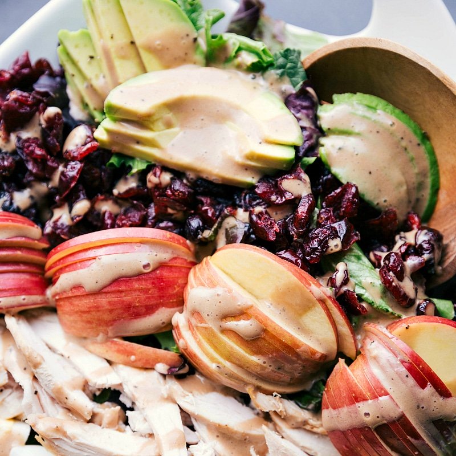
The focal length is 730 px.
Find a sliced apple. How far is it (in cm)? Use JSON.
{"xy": [255, 321], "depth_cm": 28.5}
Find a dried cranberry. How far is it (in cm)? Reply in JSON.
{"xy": [397, 280], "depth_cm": 30.2}
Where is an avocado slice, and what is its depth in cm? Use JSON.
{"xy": [200, 123], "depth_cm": 31.6}
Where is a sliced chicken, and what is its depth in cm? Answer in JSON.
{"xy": [50, 368], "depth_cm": 31.0}
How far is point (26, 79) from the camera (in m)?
0.33
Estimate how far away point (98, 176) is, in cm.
32.8
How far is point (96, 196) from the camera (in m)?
0.33
